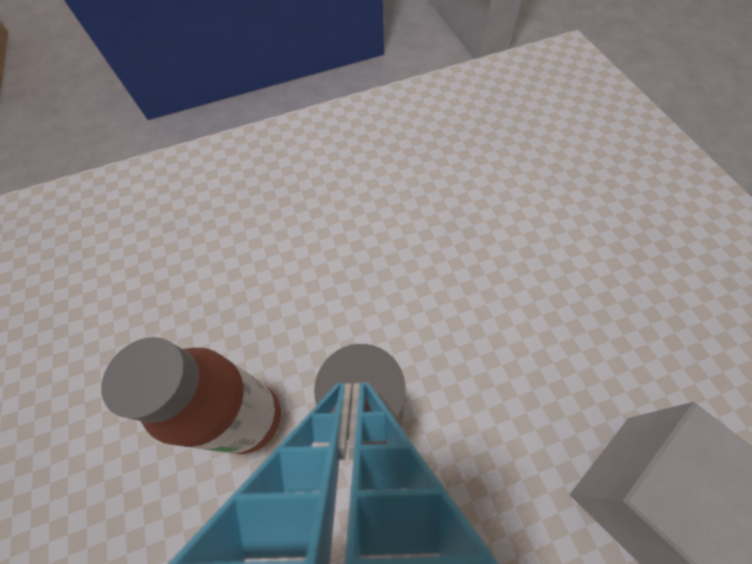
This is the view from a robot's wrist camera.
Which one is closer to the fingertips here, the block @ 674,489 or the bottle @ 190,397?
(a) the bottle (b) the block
(a)
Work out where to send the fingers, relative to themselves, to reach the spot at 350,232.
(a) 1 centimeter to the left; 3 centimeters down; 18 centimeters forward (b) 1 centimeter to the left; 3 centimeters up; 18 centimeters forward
(b)
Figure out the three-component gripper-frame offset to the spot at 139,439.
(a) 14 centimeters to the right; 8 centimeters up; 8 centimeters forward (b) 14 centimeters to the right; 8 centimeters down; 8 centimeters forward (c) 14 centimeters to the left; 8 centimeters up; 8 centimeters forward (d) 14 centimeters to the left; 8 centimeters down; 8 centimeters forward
(d)
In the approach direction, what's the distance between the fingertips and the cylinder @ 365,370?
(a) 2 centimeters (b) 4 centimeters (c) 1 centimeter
(a)
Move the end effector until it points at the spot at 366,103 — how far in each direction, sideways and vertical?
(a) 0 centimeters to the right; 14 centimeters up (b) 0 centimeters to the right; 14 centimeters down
(a)
